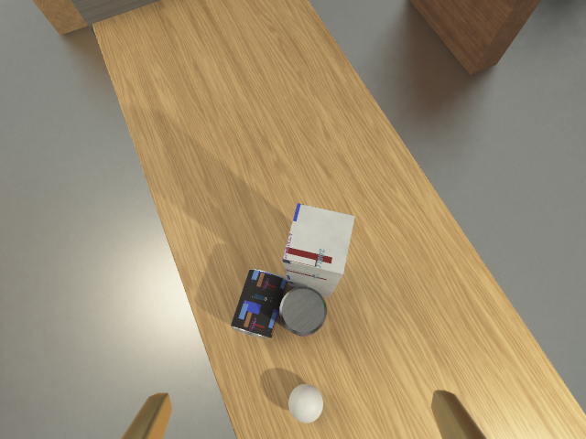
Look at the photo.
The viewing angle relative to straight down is 20°.
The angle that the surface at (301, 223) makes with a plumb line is 90°.
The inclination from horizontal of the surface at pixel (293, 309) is 0°.
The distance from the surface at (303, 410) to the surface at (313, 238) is 293 mm.
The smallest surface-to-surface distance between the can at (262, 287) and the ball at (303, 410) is 87 mm.
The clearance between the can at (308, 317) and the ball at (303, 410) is 76 mm.
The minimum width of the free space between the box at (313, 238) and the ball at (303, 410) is 149 mm.
